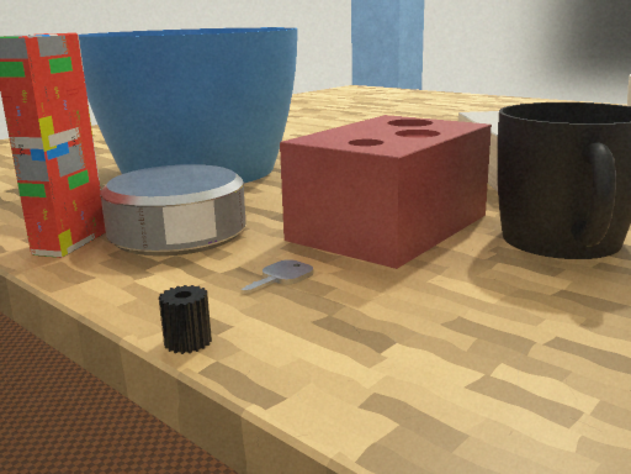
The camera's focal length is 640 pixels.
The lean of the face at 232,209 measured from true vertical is 0 deg.
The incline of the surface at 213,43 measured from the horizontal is 87 deg.
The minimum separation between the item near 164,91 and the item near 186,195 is 48 mm.
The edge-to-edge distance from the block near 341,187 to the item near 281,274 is 26 mm.
